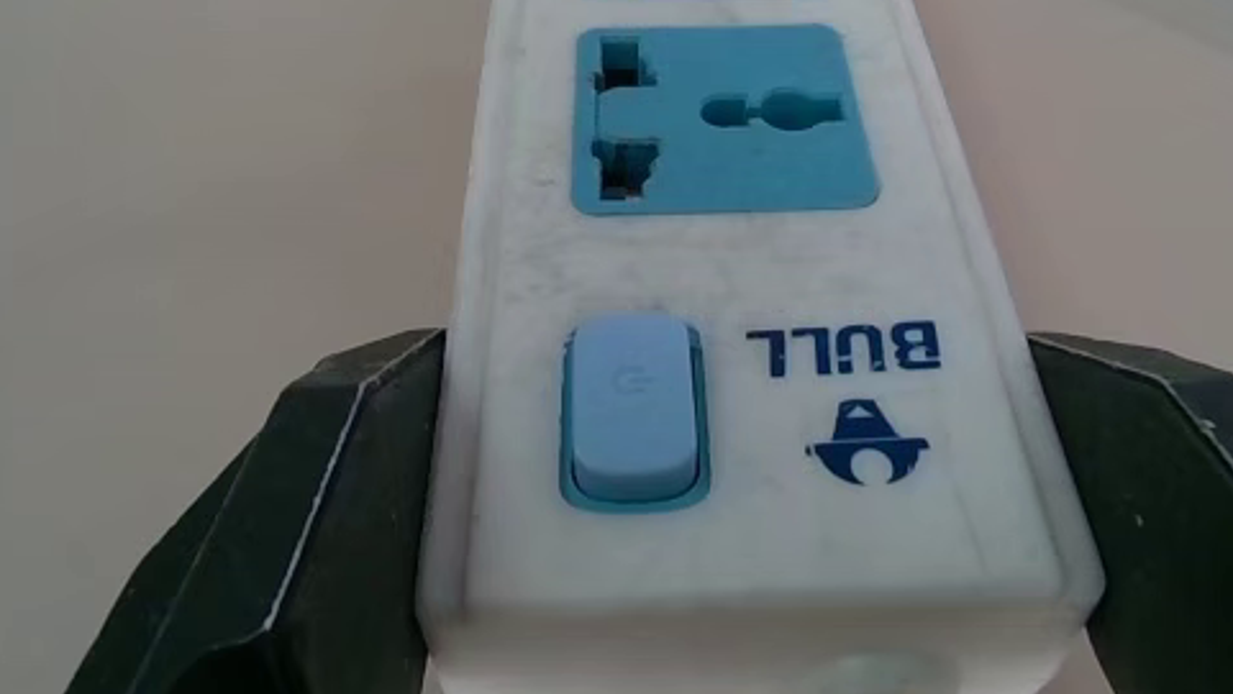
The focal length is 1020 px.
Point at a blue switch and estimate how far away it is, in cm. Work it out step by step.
Position in the image: (631, 408)
Endpoints: (634, 313), (634, 508)
Apparent span = 508 - 313 = 195 px
True span ≈ 1.7 cm
Distance from the camera = focal length · true span / apparent span = 1020 · 1.7 / 195 = 8.9 cm
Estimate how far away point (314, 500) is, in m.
0.066
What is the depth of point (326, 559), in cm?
6.4
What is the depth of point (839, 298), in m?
0.094
